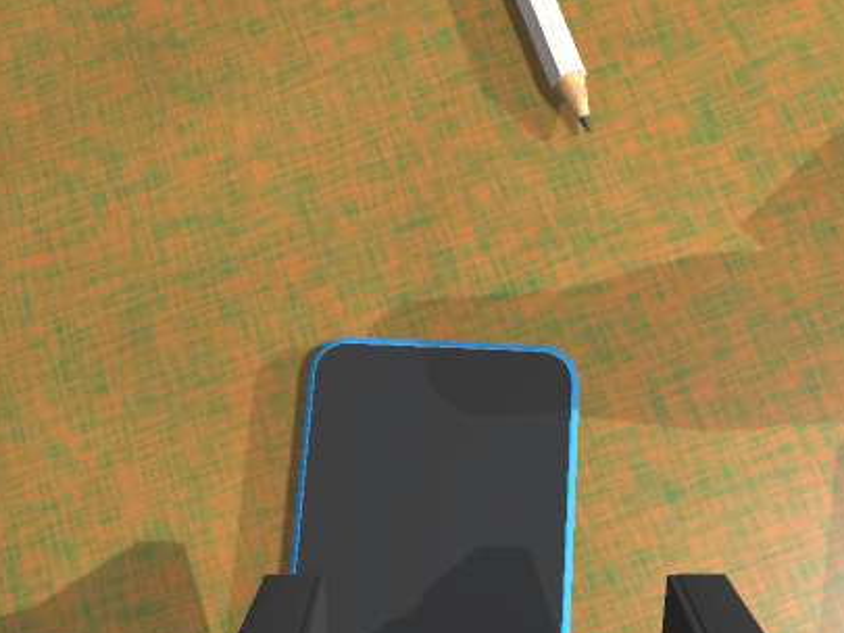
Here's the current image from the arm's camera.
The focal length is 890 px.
* **the phone located at (440, 563) lateral side vs the fingertips:** Left
* **fingertip move to the surface at (282, 242):** Left: 6 centimeters, up: 6 centimeters, forward: 11 centimeters
* **required lateral move for the surface at (188, 525):** Left
* **the phone located at (440, 563) along-axis offset from the fingertips:** 5 centimeters
